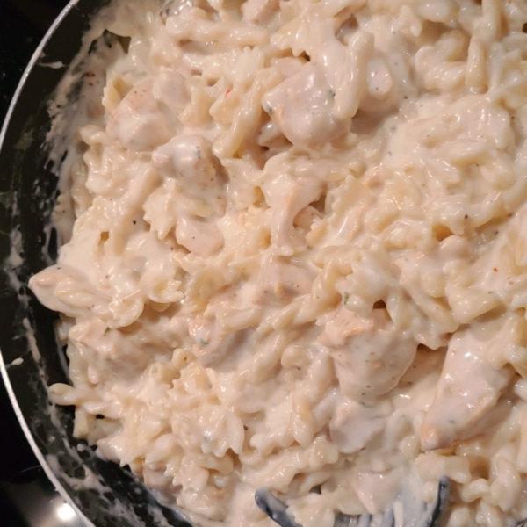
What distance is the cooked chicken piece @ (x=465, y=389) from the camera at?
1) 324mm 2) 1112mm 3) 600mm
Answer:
1) 324mm
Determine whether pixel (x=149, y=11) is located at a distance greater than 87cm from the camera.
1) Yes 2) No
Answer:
2) No
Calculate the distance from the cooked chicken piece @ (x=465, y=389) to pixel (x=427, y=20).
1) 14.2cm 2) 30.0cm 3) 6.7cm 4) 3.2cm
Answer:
1) 14.2cm
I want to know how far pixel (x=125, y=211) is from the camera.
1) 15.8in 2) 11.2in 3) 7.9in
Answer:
1) 15.8in
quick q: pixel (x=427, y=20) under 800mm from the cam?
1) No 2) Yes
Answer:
2) Yes
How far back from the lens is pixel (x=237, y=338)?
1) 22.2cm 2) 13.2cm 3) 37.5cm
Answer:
3) 37.5cm
